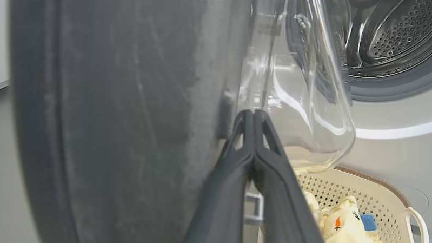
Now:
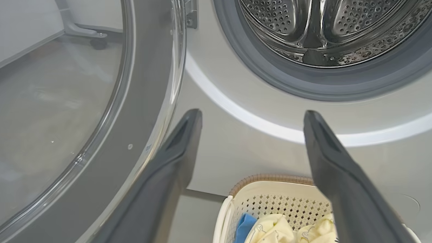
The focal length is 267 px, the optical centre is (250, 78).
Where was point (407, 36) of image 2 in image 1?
[426, 59]
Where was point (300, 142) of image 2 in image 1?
[333, 130]
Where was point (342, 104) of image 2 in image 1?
[369, 104]
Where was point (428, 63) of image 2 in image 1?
out of view
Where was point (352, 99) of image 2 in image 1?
[377, 101]
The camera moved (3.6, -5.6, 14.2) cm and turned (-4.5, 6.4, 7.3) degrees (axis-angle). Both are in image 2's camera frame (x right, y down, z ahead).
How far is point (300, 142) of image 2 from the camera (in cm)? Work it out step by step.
Match in image 1: (333, 130)
Lens distortion: small
With the camera's turn undone = (333, 130) rotated by (4.5, -6.4, -7.3) degrees = (305, 99)
Disparity in y = 99 - 142 = -43 px
Pixels from centre = 99 - 78 = 21 px
Depth = (focal length · move down - pixels from centre · move ahead) / disparity = (267 · (-5.6) - 21 · 14.2) / (-43) = (-1495.2 - 298.2) / (-43) = -1793.4 / (-43) = 41.7 cm
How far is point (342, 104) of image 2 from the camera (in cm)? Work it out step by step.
Match in image 1: (369, 104)
Lens distortion: small
With the camera's turn undone = (369, 104) rotated by (4.5, -6.4, -7.3) degrees = (336, 70)
Disparity in y = 70 - 104 = -34 px
Pixels from centre = 70 - 78 = -8 px
Depth = (focal length · move down - pixels from centre · move ahead) / disparity = (267 · (-5.6) - (-8) · 14.2) / (-34) = (-1495.2 - (-113.6)) / (-34) = -1381.6 / (-34) = 40.6 cm
